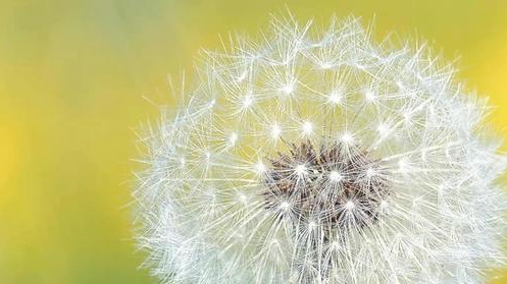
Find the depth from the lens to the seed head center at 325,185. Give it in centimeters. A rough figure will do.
~12 cm
